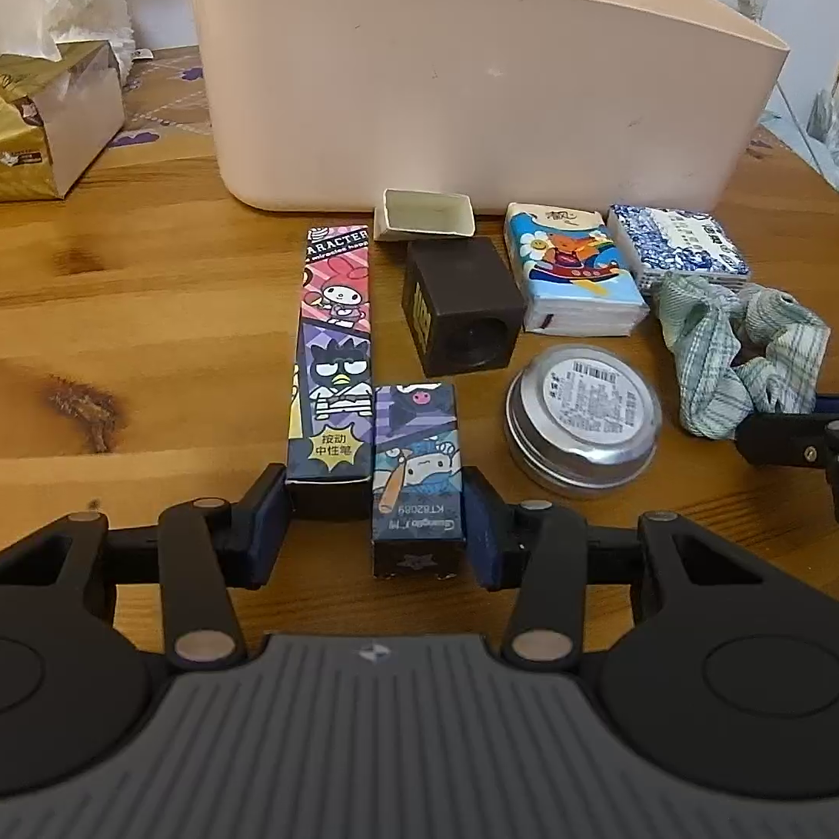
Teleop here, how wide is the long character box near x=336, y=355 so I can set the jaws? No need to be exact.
2 centimeters

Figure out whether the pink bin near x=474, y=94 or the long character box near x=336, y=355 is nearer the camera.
the long character box

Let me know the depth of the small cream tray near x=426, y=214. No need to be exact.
20 centimeters

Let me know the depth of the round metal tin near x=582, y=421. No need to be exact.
17 centimeters

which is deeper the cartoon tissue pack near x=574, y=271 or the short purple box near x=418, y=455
the cartoon tissue pack

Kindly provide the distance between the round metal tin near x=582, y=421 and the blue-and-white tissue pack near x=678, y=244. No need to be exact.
12 centimeters

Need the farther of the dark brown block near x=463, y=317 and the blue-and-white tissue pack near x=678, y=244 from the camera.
the blue-and-white tissue pack

